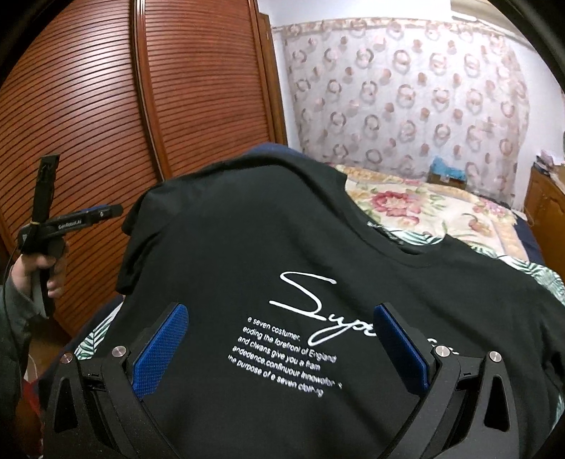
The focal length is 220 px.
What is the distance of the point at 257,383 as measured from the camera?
160 millimetres

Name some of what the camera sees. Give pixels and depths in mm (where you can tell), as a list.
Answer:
- leaf-print sheet [542, 276]
- black T-shirt [281, 255]: 246 mm
- bed [510, 243]
- floral quilt [417, 208]: 875 mm

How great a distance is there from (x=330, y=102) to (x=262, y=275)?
6.503ft

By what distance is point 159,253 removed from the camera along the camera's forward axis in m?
0.237

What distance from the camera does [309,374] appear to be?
0.161 meters

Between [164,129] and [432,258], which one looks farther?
[164,129]

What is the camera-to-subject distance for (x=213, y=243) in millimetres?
248

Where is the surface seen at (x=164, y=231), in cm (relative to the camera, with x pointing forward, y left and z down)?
(24.9, 14.6, 0.1)

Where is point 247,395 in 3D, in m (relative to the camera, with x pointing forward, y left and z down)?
(0.151, 0.030, 0.144)

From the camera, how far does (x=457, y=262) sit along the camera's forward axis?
0.739 ft

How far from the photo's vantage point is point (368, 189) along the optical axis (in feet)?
3.561

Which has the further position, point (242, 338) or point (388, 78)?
point (388, 78)

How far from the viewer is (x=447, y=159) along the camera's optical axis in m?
1.375

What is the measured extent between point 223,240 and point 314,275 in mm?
110

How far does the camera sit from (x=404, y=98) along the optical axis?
1.356 metres

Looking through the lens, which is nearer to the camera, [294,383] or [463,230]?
[294,383]

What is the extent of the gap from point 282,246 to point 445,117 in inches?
73.22

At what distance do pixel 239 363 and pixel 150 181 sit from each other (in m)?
0.792
